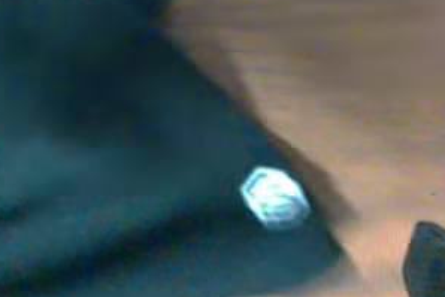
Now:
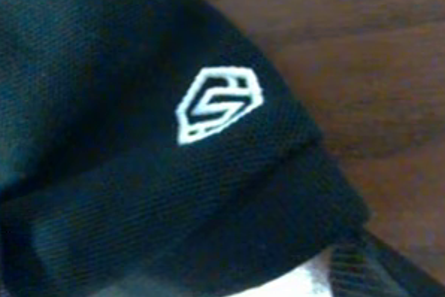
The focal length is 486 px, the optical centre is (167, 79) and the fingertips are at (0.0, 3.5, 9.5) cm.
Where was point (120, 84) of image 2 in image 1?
[214, 175]
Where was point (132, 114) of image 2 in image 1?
[222, 190]
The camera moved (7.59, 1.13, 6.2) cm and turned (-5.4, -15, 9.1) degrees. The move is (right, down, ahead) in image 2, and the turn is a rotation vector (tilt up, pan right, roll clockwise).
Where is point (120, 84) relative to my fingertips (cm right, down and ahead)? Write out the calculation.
In image 1: (214, 175)
Lens distortion: small
Without the rotation = (214, 175) rotated by (5.4, 15, -9.1) degrees = (359, 113)
Disparity in x = 359 - 120 = 239 px
Pixels from centre = 359 - 167 = 192 px
Depth = (focal length × move right - pixels from centre × move ahead) / disparity = (486 × 7.59 - 192 × 6.2) / 239 = (3688.74 - 1190.4) / 239 = 2498.34 / 239 = 10.5 cm
Right of the camera = (x - centre x) × depth / focal length = (120 - 167) × 10.5 / 486 = -1.0 cm
Down from the camera = (y - centre y) × depth / focal length = (84 - 79) × 10.5 / 486 = 0.1 cm
From the fingertips = (right, down, depth) - fingertips = (-1.0, 0.1, 10.5) - (0.0, 3.5, 9.5) = (-1.0, -3.4, 1.0) cm
Would the fingertips close on that exact spot? no
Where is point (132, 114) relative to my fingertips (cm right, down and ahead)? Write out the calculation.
In image 1: (222, 190)
Lens distortion: small
Without the rotation = (222, 190) rotated by (5.4, 15, -9.1) degrees = (370, 128)
Disparity in x = 370 - 132 = 238 px
Pixels from centre = 370 - 167 = 203 px
Depth = (focal length × move right - pixels from centre × move ahead) / disparity = (486 × 7.59 - 203 × 6.2) / 238 = (3688.74 - 1258.6) / 238 = 2430.14 / 238 = 10.2 cm
Right of the camera = (x - centre x) × depth / focal length = (132 - 167) × 10.2 / 486 = -0.7 cm
Down from the camera = (y - centre y) × depth / focal length = (114 - 79) × 10.2 / 486 = 0.7 cm
From the fingertips = (right, down, depth) - fingertips = (-0.7, 0.7, 10.2) - (0.0, 3.5, 9.5) = (-0.7, -2.8, 0.7) cm
Would the fingertips close on that exact spot? no
